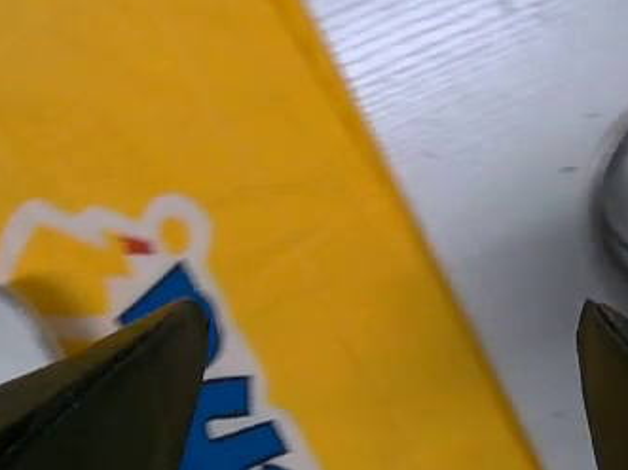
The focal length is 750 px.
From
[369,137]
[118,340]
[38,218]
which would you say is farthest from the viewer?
[38,218]

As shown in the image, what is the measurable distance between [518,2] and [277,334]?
0.164 meters

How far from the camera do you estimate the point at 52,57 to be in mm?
325

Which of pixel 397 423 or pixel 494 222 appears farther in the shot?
pixel 397 423

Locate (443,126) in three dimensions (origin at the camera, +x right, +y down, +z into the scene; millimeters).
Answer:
(49, -42, 281)

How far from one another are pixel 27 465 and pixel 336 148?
0.220 meters

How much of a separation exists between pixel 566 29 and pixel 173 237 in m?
0.179

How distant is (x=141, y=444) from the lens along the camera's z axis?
12.0 cm

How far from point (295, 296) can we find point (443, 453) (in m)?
0.090

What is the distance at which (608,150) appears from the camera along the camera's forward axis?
264 millimetres

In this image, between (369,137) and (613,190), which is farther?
(369,137)

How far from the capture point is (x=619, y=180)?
26.4 centimetres

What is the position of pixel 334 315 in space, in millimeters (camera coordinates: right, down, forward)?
(9, 33, 308)

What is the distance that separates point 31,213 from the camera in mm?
343

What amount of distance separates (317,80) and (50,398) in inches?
8.38

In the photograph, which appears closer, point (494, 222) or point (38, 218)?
point (494, 222)

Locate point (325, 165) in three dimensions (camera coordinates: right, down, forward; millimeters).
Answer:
(5, -27, 297)

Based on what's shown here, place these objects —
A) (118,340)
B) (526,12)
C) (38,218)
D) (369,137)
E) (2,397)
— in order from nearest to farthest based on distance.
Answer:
(2,397), (118,340), (526,12), (369,137), (38,218)

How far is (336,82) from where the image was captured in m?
0.290

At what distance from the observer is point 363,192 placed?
29.5 centimetres

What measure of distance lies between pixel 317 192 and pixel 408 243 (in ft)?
0.137

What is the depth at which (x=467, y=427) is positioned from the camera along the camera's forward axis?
29.9 centimetres

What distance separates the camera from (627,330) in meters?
0.121
